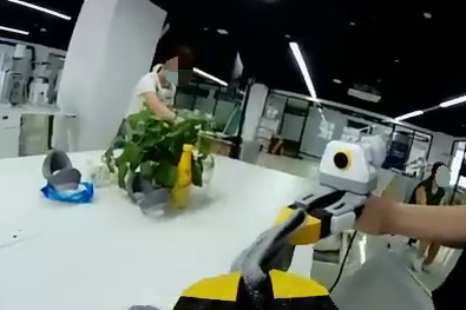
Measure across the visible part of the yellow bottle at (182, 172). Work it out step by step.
True size ≈ 20.5 cm
Opposite edges: (178, 207), (187, 144)
Size in pixels = √((187 - 178)² + (207 - 144)²) = 64 px
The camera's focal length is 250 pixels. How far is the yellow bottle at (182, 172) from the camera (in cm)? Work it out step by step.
Distance from the camera = focal length × true size / size in pixels = 250 × 20.5 / 64 = 80.1 cm
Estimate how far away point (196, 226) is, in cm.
68.7
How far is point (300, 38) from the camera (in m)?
3.829
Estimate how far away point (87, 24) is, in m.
2.609
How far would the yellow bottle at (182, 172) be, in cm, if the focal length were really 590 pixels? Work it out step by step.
Distance from the camera = focal length × true size / size in pixels = 590 × 20.5 / 64 = 189.0 cm
